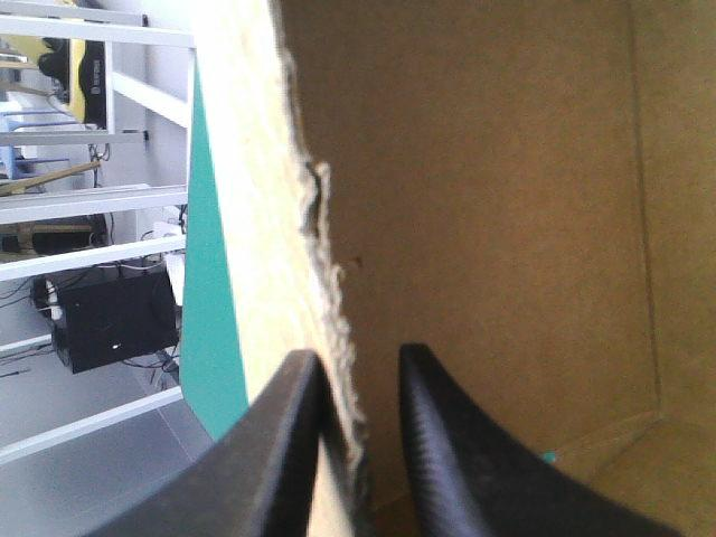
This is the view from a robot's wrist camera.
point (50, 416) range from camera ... 308.6 centimeters.
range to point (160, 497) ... 6.7 centimeters.
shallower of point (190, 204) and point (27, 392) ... Point (190, 204).
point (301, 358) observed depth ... 10.9 centimeters.
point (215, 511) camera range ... 6.3 centimeters.
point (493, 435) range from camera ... 8.1 centimeters.
